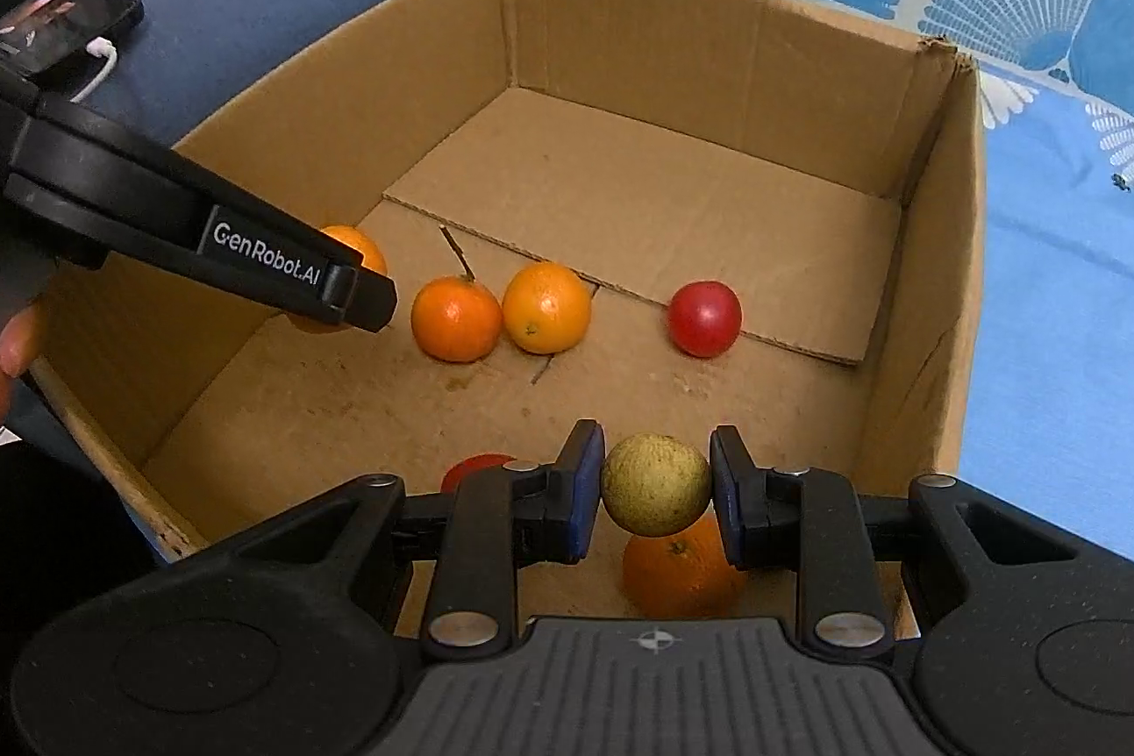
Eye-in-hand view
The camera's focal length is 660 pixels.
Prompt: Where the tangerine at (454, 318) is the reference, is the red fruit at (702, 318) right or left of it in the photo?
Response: right

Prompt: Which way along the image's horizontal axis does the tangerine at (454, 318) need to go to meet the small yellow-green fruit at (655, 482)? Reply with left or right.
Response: right

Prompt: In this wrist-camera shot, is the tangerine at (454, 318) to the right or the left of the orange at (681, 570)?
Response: left

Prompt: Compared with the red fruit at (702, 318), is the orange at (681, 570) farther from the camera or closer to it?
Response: closer

